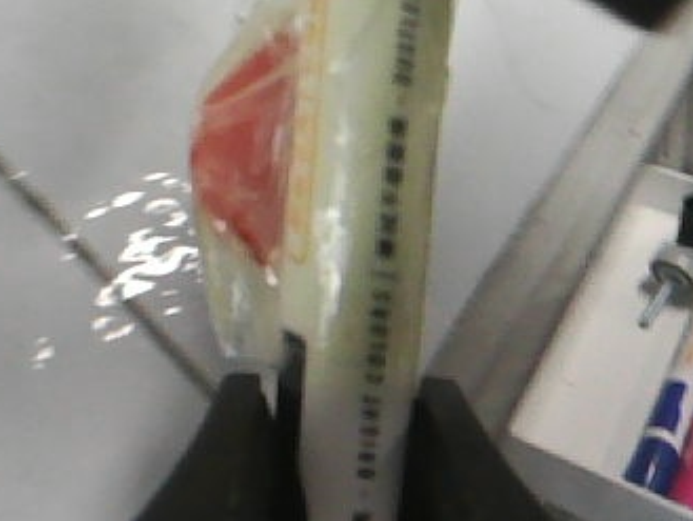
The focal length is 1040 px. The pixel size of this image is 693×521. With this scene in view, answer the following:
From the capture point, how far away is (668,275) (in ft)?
1.62

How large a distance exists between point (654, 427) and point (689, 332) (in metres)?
0.06

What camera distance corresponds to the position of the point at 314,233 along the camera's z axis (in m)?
0.10

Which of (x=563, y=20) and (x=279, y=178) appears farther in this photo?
(x=563, y=20)

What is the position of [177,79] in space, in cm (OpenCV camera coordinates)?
(-3.5, -3.7, 21.0)

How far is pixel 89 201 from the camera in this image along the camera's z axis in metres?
0.19

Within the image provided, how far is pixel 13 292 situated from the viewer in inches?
6.85

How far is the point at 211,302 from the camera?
135 mm

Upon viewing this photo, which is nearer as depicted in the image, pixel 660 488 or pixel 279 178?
pixel 279 178

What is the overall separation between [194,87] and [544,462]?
0.810ft

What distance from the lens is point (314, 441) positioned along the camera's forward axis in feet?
0.34

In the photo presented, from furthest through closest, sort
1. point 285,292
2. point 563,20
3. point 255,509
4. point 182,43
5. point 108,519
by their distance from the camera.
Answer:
point 563,20 → point 182,43 → point 108,519 → point 285,292 → point 255,509

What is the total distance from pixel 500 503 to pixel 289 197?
37 mm

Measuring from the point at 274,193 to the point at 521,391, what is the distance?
0.12m

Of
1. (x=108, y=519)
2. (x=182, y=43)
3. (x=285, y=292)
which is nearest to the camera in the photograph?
(x=285, y=292)

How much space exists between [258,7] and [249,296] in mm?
37

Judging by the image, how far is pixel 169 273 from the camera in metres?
0.19

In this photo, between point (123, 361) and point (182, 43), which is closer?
point (123, 361)

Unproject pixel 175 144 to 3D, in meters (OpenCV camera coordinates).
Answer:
(-0.034, -0.023, 0.205)

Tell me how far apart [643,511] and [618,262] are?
15.9 cm

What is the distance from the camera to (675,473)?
0.40m

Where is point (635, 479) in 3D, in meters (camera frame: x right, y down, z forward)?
(0.109, 0.082, 0.404)

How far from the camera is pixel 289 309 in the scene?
108mm
